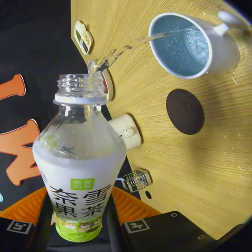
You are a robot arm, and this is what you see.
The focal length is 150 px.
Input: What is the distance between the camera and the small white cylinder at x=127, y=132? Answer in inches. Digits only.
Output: 16.8
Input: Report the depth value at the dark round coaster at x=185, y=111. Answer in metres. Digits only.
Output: 0.270
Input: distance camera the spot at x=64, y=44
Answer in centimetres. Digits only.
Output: 67.9
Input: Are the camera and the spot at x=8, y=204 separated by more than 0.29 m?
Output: yes
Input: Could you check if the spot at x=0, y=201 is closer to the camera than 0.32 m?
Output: no
